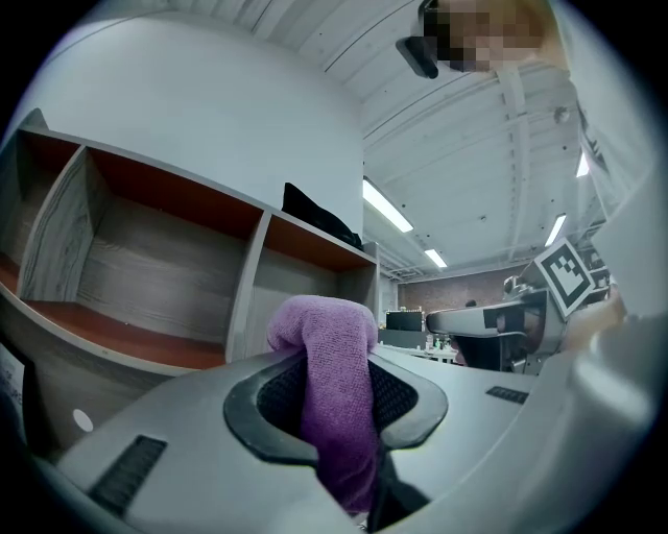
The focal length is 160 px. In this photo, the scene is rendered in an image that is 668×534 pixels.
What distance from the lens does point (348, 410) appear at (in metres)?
0.07

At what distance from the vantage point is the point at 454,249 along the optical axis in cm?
336.3

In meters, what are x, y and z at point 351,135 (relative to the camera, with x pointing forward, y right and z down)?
(0.704, 0.095, -0.718)

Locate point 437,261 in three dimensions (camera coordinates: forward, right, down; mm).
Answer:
(3440, 2542, -143)

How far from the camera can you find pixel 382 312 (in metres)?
4.59

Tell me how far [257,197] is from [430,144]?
1.98 m

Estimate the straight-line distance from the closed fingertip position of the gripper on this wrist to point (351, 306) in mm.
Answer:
31

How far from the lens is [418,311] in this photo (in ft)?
6.91

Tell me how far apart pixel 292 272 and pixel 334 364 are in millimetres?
299

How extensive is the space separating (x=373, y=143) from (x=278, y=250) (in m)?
1.83

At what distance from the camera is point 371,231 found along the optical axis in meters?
3.07

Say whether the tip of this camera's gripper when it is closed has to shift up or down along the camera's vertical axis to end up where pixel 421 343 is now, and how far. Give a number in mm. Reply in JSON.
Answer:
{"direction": "down", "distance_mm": 992}

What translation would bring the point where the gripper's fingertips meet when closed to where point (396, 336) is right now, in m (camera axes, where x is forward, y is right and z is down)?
(2.075, 0.937, 1.001)

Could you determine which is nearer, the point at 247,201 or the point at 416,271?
the point at 247,201

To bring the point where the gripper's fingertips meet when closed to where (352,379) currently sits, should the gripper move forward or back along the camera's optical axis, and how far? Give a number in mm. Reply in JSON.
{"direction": "back", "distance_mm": 35}

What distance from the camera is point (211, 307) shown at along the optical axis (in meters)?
0.23

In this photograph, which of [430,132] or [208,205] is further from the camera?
[430,132]

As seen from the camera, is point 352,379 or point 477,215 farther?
point 477,215

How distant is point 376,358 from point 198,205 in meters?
0.29

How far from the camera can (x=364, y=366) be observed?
78 millimetres

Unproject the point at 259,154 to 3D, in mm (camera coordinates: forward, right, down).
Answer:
(343, -197, -299)

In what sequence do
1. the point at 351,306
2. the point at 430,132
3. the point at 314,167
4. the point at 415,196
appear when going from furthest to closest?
the point at 415,196, the point at 430,132, the point at 314,167, the point at 351,306

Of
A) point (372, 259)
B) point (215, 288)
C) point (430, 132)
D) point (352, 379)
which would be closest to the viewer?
point (352, 379)

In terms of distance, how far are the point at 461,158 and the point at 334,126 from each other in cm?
179.2

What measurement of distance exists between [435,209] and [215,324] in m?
2.98

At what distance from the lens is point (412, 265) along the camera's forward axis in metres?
4.33

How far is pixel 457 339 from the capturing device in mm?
146
